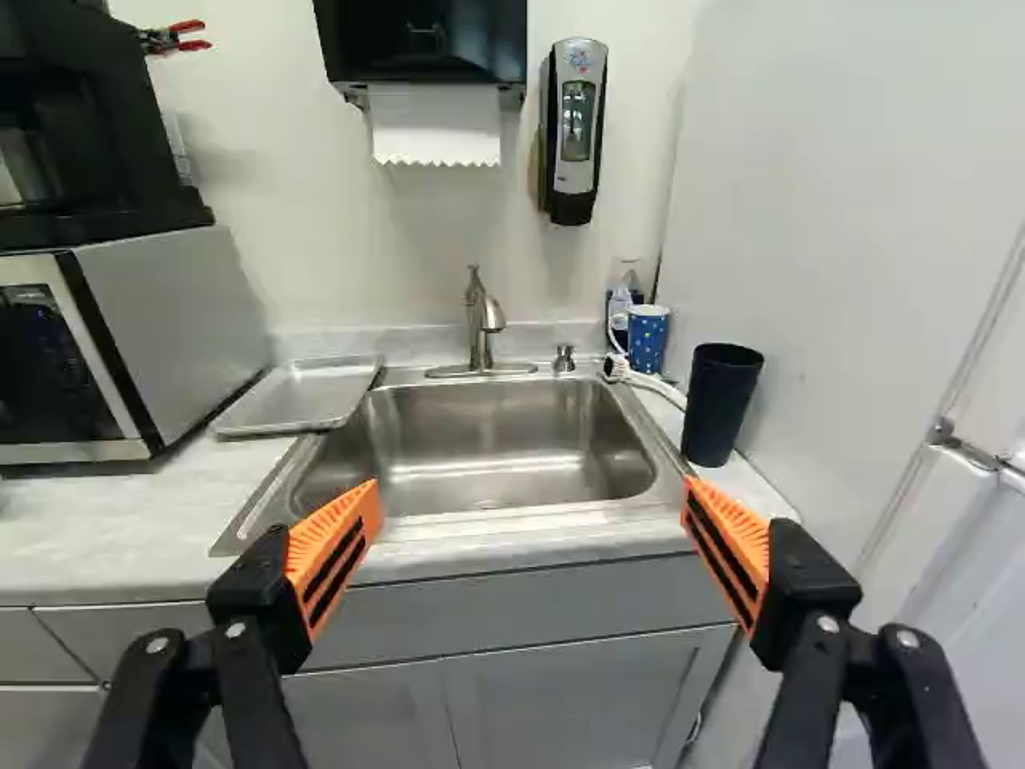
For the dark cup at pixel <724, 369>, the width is 0.078 meters.
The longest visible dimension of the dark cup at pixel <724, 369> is 0.182 meters.
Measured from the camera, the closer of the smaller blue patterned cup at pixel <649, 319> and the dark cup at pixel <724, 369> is the dark cup.
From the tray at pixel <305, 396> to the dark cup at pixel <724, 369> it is 0.762 meters.
